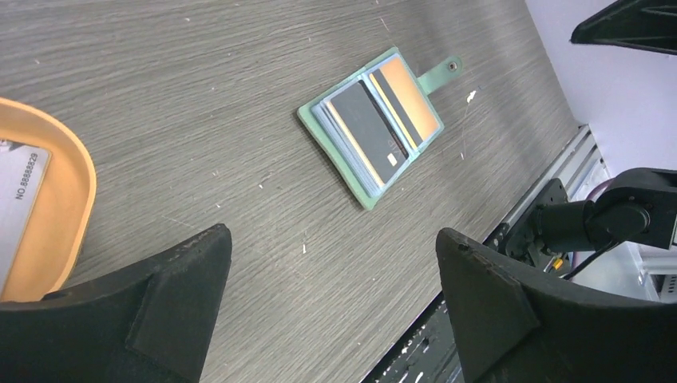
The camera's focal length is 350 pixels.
### How far away from the viewer does the yellow-orange dish at x=86, y=187 sit?
A: 748 mm B: 367 mm C: 1526 mm D: 180 mm
D

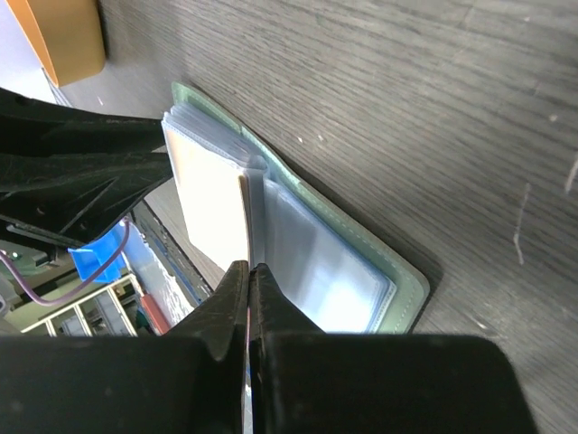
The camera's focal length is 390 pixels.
### How far away from the viewer does the yellow-orange dish at x=59, y=36 sit?
A: 107 mm B: 251 mm C: 385 mm D: 164 mm
B

